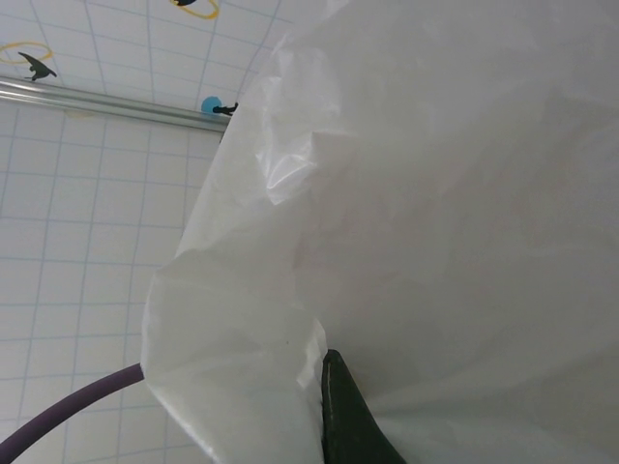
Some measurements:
Which one's nearer, the point at [112, 71] or the point at [522, 229]?
a) the point at [522, 229]
b) the point at [112, 71]
Answer:
a) the point at [522, 229]
Along the viewing direction, how far away is the point at [95, 363]?
a) 2.92 m
b) 1.42 m
c) 0.69 m
Answer:
c) 0.69 m
If you measured straight from the point at [447, 236] to the point at [522, 229] with a ruler, what would you get?
a) 0.04 m
b) 0.02 m
Answer:
a) 0.04 m
Okay, how far behind the point at [321, 70] does the point at [51, 95] sit?
a) 0.35 m
b) 0.49 m
c) 0.69 m
Answer:
b) 0.49 m
Report the point-to-point distance between the point at [321, 70] and the point at [545, 136].
a) 0.10 m
b) 0.14 m
Answer:
b) 0.14 m
Please determine how far apart the point at [51, 95] and the point at [112, 71] are.
a) 0.14 m
b) 0.30 m
Answer:
a) 0.14 m
Give me the range from the camera to the point at [447, 236].
a) 0.38 m
b) 0.23 m
Answer:
b) 0.23 m
Report the depth value at the point at [545, 136].
a) 0.39 m
b) 0.23 m
c) 0.13 m
d) 0.08 m
Answer:
b) 0.23 m
